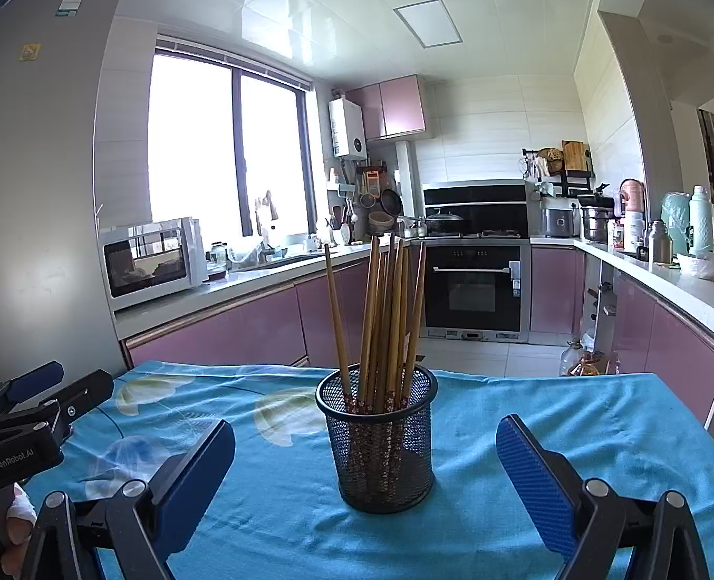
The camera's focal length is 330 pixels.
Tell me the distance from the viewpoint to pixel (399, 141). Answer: 276.0 cm.
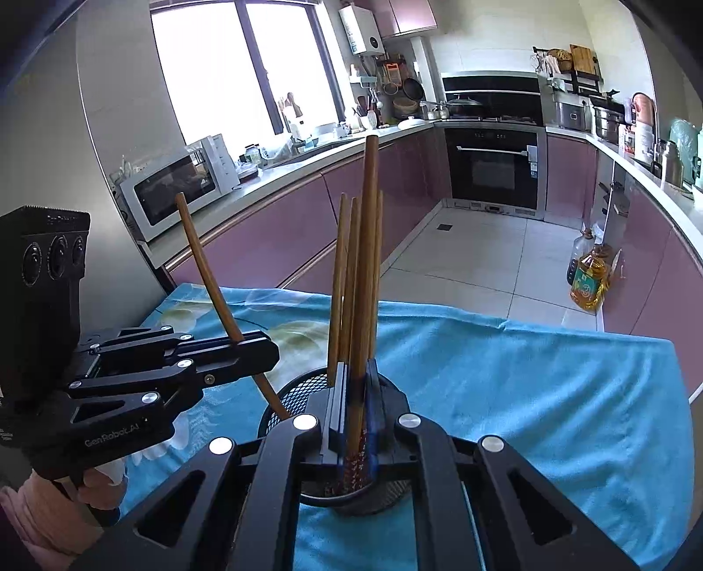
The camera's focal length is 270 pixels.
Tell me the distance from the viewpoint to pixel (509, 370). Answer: 22.8 cm.
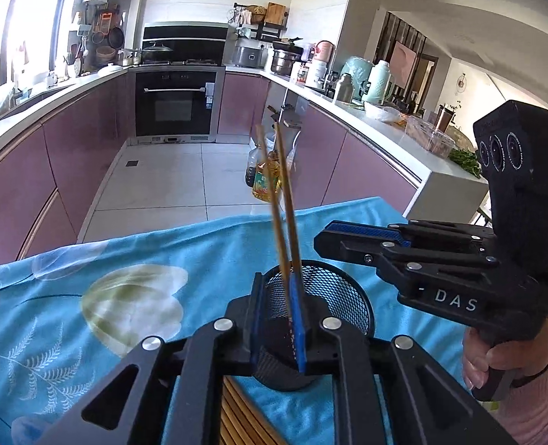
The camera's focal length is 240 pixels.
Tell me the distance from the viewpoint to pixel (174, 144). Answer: 207.7 cm.
